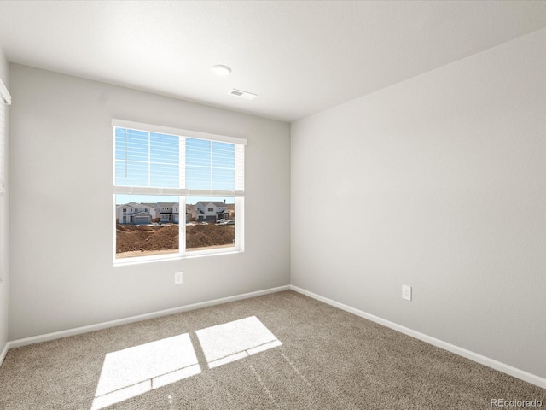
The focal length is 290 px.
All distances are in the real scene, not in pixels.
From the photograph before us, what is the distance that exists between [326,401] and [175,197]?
254 cm

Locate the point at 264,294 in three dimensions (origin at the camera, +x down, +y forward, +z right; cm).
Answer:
(122, 399, -12)

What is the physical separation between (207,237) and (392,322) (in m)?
2.33

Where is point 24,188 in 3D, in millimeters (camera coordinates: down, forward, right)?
(-145, 2527, -2164)

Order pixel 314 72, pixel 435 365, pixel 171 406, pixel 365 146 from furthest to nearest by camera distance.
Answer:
pixel 365 146 → pixel 314 72 → pixel 435 365 → pixel 171 406

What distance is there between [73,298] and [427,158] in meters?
3.53

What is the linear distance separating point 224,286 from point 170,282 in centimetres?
70

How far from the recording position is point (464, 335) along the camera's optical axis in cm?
237

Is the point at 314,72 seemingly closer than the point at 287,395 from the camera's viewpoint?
No

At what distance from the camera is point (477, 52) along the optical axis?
2.27 metres

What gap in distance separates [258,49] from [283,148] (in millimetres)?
1993

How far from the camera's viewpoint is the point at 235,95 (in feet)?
10.5

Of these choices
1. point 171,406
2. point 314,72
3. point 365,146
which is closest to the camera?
point 171,406

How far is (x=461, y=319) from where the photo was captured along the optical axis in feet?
7.83

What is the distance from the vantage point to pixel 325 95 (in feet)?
10.5

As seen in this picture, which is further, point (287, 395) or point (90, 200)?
point (90, 200)

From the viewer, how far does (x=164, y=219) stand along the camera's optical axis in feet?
11.1

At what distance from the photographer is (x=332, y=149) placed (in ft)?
11.8

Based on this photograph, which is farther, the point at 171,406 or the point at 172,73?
the point at 172,73

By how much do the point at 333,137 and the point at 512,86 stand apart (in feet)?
5.78

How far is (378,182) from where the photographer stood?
306cm

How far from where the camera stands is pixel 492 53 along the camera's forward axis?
2.20 meters

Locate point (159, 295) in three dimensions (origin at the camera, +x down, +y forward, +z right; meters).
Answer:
(1.01, 3.21, -1.25)
